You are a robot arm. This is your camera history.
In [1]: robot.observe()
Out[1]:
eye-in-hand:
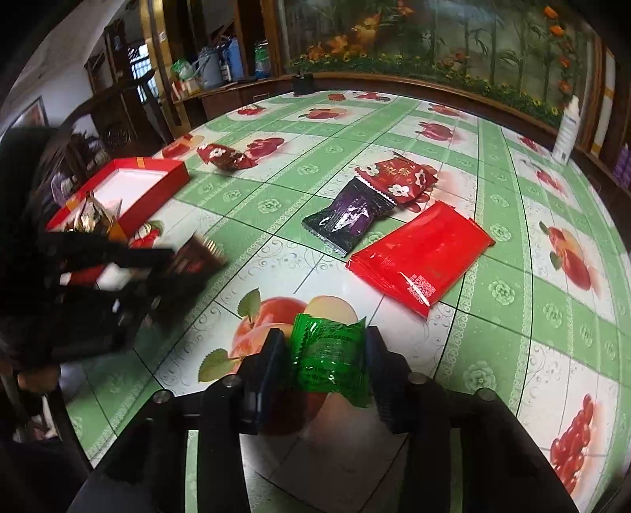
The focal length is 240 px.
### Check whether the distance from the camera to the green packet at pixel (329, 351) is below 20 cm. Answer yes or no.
yes

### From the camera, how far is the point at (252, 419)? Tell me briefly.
Roughly 6.5 cm.

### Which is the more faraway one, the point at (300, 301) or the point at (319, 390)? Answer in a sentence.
The point at (300, 301) is further away.

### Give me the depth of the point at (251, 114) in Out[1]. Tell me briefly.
Depth: 44.3 cm.

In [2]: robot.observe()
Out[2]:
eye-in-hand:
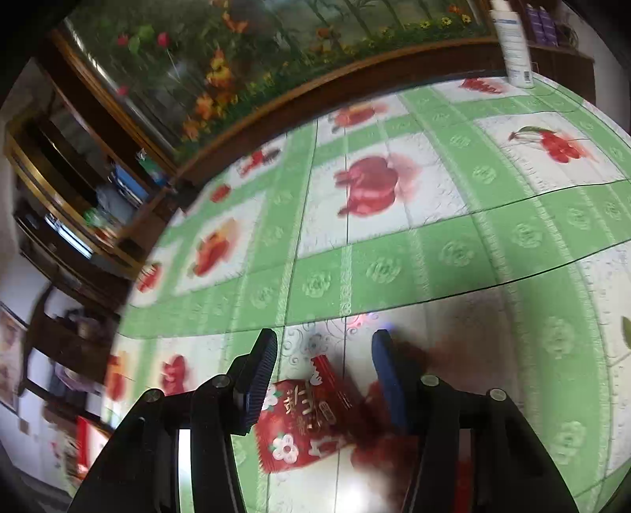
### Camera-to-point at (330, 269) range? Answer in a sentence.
It's 17.6 cm away.

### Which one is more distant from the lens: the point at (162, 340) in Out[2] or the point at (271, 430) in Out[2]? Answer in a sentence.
The point at (162, 340) in Out[2] is further away.

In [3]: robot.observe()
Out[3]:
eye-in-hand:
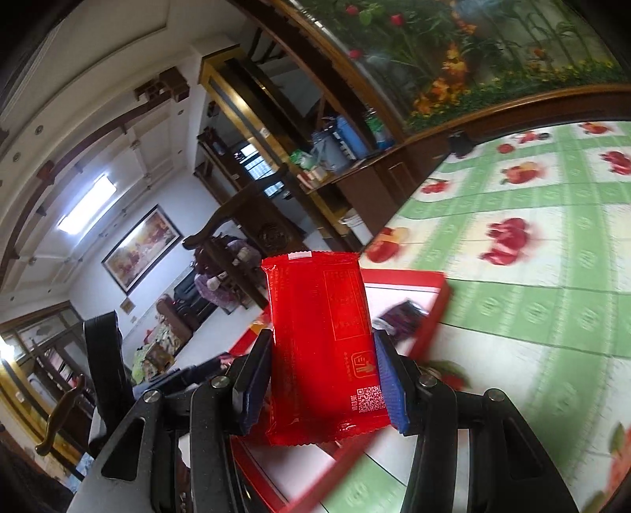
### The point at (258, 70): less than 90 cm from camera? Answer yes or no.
no

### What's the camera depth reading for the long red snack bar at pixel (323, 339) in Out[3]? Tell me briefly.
Roughly 11.3 cm.

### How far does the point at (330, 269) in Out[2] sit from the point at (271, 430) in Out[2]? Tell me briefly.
Close to 11.7 cm.

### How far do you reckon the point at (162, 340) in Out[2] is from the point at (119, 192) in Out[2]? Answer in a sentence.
I get 160.3 cm.

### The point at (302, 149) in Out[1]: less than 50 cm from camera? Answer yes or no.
yes

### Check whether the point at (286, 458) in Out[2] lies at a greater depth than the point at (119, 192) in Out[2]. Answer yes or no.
no

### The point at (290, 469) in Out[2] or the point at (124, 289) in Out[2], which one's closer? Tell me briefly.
The point at (290, 469) in Out[2].

